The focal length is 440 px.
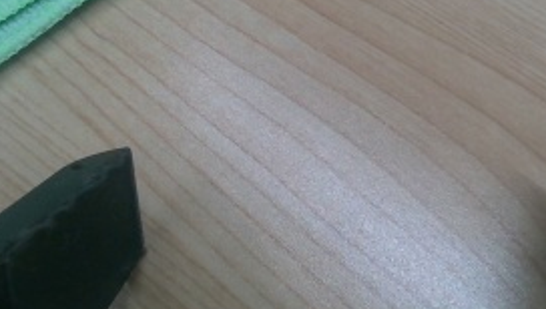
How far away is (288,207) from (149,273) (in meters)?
0.03

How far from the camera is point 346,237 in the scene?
0.317ft

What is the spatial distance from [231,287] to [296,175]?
29mm

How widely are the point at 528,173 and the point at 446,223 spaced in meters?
0.02

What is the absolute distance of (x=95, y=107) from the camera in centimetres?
11.6

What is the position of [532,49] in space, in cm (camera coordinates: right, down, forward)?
(7.1, -2.9, 11.2)

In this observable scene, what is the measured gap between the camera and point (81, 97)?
0.385 ft

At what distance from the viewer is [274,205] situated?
101 mm

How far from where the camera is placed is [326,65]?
0.378 feet

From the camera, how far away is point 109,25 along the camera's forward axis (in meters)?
0.13

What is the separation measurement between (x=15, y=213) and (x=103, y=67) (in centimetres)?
6.5

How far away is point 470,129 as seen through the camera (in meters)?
0.10

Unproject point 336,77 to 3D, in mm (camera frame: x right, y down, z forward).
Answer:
(17, -20, 113)

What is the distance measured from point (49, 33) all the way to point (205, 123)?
0.06m

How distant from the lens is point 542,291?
0.09 metres

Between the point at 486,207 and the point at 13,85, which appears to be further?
the point at 13,85

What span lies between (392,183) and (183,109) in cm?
5.5

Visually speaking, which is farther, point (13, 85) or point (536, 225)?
point (13, 85)

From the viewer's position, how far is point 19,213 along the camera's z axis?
0.214 ft

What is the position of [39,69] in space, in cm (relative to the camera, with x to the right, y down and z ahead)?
(-6.2, -2.3, 12.2)
